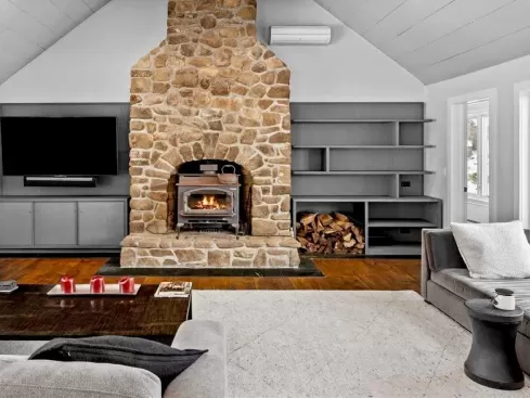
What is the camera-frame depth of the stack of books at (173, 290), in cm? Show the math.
Edge pixels: (156, 289), (192, 289)
Physical size parallel to the image plane ~ 22.8 cm
Size in pixels = 192 - 156 = 36 px
Focal length ~ 480 px
Distance = focal length * physical size / size in pixels = 480 * 22.8 / 36 = 304.0 cm
